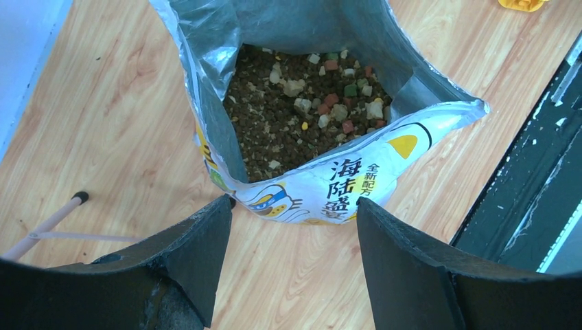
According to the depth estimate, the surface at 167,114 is 47 cm from the camera.
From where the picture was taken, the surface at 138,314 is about 6 cm away.
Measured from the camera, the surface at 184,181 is 48 cm away.
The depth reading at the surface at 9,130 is 50 cm.
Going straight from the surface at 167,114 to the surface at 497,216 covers 53 cm.
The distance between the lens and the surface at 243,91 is 33 cm.
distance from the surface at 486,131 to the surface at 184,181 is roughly 47 cm
